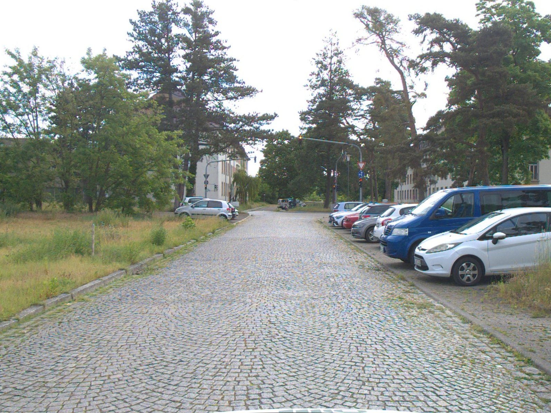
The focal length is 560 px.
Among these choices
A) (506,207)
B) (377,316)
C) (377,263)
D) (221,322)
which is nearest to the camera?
(221,322)

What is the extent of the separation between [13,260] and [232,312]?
6.70 meters

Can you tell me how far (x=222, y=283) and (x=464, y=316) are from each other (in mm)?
4490

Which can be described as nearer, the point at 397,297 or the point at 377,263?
the point at 397,297

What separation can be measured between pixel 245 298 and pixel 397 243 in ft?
19.0

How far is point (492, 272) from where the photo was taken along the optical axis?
10.9m

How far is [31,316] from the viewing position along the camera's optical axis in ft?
25.1

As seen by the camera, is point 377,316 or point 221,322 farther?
point 377,316

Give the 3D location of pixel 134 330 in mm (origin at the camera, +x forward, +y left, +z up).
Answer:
(6718, 1680, -1419)

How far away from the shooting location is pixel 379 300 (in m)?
9.10

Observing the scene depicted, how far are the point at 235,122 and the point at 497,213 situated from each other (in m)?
48.4

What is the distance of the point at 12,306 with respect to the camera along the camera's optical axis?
25.0ft

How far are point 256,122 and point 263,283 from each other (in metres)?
48.0

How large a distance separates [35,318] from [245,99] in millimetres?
52850

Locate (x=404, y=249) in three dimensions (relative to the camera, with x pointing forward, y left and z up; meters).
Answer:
(13.37, -3.13, -1.00)

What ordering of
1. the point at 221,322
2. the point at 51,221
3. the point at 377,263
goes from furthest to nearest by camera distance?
the point at 51,221
the point at 377,263
the point at 221,322

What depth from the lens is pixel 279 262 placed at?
14108 mm

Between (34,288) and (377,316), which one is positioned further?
(34,288)

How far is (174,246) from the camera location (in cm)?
1795

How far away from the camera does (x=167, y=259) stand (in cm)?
1573

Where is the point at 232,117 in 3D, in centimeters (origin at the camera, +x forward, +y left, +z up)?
(6046, 466, 925)

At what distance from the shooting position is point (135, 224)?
3033cm

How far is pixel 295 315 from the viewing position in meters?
7.50
